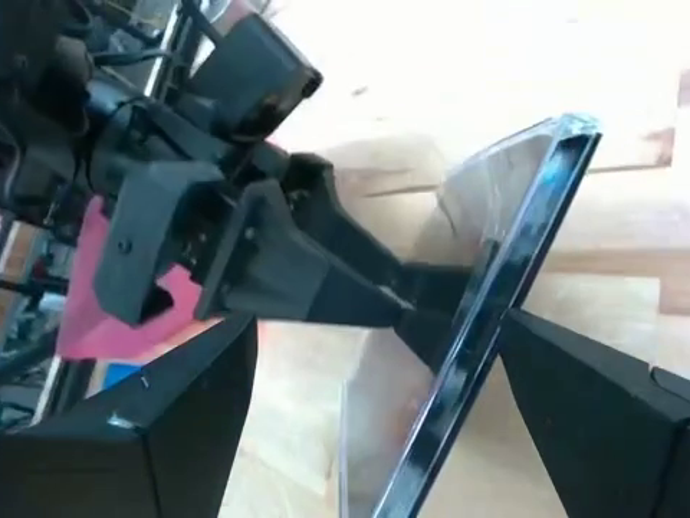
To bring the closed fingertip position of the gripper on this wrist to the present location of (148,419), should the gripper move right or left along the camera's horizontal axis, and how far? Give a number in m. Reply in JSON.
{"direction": "left", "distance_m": 0.036}

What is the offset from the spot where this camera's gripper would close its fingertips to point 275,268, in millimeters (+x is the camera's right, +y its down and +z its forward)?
(-35, -14, 57)

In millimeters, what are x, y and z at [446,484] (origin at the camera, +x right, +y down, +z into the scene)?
(44, 98, 203)

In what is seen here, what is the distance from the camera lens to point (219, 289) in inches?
6.29

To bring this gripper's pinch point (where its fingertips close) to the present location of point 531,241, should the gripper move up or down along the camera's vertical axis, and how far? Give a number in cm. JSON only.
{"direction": "up", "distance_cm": 2.2}

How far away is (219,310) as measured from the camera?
6.43 inches

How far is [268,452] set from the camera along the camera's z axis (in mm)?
292

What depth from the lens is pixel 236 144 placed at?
0.198m

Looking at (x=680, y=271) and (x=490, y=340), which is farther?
(x=680, y=271)

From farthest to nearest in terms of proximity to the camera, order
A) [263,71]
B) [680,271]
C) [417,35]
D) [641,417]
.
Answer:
[417,35]
[263,71]
[680,271]
[641,417]

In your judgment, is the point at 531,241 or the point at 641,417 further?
the point at 531,241

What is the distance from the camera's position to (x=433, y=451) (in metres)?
0.111

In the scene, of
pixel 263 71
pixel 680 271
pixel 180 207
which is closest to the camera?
pixel 180 207

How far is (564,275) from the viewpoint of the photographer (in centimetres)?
19.3

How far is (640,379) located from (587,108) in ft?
0.566

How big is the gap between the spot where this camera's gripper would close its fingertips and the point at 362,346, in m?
0.148

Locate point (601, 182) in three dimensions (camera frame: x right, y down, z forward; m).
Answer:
(0.107, -0.032, 0.194)

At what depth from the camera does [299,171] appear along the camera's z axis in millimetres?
233

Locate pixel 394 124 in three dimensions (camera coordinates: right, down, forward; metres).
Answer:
(0.032, -0.087, 0.300)

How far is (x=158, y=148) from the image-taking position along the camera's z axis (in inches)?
7.51

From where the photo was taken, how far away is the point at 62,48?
6.77 inches

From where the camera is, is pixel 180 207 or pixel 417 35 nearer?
pixel 180 207

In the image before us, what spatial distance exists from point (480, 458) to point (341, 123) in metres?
0.244

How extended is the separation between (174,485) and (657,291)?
172 mm

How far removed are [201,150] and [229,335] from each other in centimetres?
12.3

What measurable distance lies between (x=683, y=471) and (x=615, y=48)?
20.6 cm
